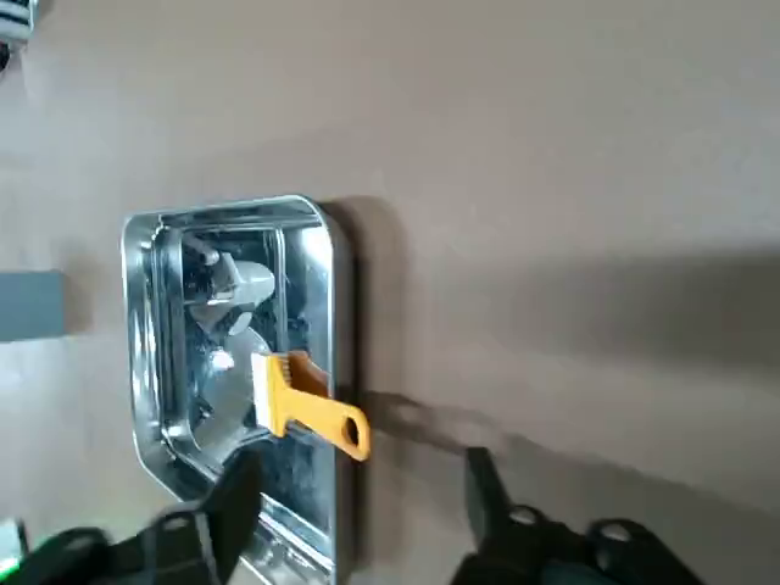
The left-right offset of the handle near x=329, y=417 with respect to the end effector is 17 mm to the left.
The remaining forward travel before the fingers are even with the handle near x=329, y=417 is 35 mm.
